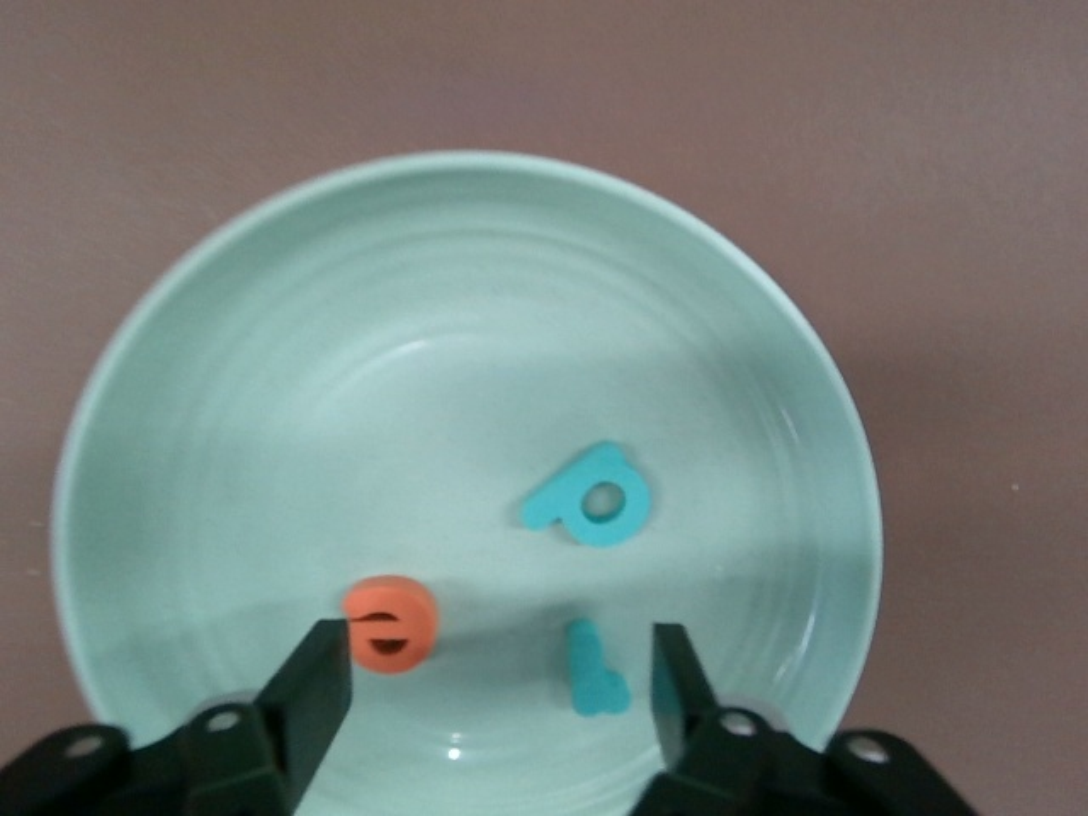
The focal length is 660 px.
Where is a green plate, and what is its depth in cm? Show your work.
Position in the image: (461, 221)
Edge pixels: (56, 483), (876, 483)
Size in the image = 876 - 56 = 820 px
Physical size ~ 19.6 cm
Distance from the camera = focal length * physical size / size in the image = 660 * 19.6 / 820 = 15.8 cm
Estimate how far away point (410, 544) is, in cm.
18.2
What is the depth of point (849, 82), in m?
0.169
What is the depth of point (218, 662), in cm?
18.3
